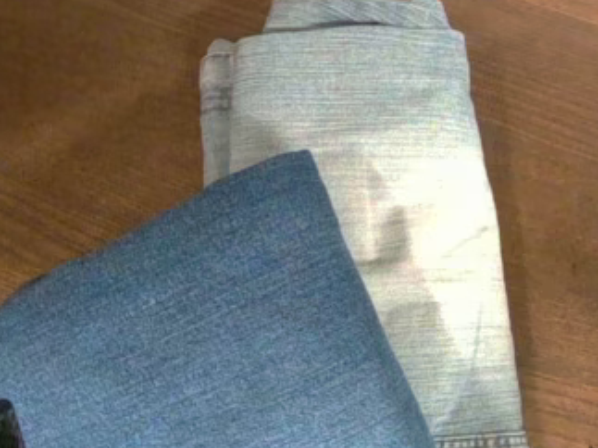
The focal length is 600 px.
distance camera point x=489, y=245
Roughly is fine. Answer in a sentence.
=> From the lens, point x=489, y=245 is about 307 mm away.
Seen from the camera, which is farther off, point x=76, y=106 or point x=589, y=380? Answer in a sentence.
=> Depth comparison of point x=76, y=106 and point x=589, y=380: the farther is point x=76, y=106.
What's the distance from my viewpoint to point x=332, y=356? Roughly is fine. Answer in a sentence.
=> The estimated depth of point x=332, y=356 from the camera is 229 mm.
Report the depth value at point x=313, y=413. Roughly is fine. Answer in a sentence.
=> Relative to the camera, point x=313, y=413 sits at a depth of 226 mm.
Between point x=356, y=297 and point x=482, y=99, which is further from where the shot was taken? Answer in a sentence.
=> Measured from the camera, the farther of point x=482, y=99 and point x=356, y=297 is point x=482, y=99.
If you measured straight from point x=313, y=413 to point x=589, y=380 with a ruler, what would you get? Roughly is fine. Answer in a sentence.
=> The estimated distance from point x=589, y=380 to point x=313, y=413 is 175 mm.
